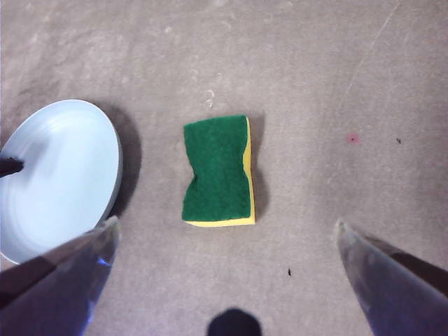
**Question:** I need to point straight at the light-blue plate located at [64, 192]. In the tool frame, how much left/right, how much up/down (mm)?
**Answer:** 200 mm left and 95 mm down

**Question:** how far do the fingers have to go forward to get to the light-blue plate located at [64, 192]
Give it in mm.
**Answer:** 233 mm

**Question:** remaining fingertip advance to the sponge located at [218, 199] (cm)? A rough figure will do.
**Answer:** 14 cm

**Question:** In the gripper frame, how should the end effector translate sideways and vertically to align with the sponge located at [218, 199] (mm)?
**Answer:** 9 mm left and 59 mm down

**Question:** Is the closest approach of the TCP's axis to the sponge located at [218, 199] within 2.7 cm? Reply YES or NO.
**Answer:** NO

